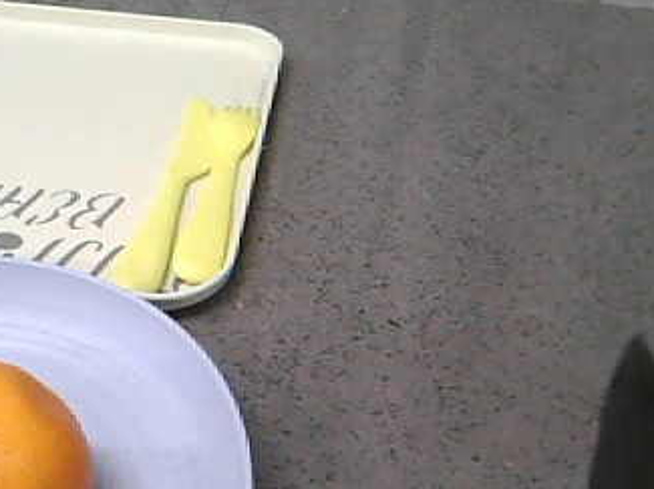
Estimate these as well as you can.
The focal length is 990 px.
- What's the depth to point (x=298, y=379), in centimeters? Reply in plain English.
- Relative to the camera, point (x=298, y=379) sits at a depth of 39cm.
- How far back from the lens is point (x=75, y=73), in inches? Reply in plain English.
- The camera is separated from point (x=75, y=73) by 22in.
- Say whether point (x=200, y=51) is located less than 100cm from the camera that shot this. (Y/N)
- Y.
